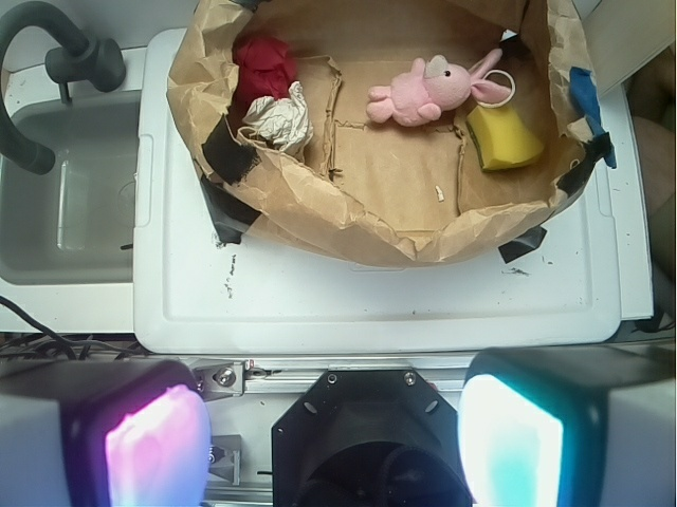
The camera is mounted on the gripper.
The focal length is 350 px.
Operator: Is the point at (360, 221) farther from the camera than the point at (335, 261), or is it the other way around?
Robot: point at (335, 261)
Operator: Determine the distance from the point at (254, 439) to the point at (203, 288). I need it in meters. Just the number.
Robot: 0.136
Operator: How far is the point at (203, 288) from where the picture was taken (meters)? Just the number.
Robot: 0.292
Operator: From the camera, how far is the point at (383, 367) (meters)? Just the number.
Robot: 0.282
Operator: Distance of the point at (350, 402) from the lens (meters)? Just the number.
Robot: 0.264
